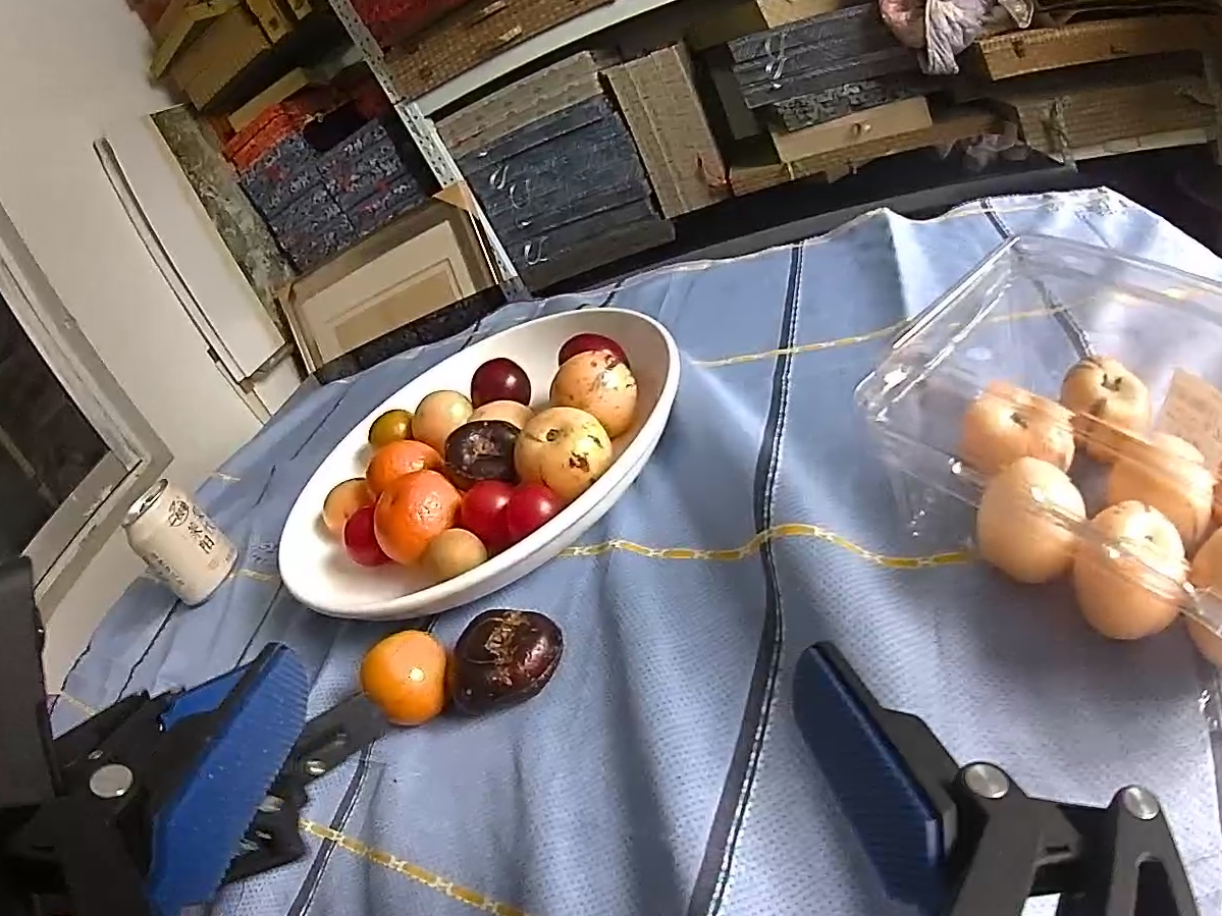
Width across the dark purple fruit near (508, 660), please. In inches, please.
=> 1.7
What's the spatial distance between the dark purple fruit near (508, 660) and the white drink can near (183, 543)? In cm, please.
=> 32.1
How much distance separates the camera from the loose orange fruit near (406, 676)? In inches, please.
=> 9.1
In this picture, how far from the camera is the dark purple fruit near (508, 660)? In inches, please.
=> 8.9
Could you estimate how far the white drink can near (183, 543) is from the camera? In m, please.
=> 0.413
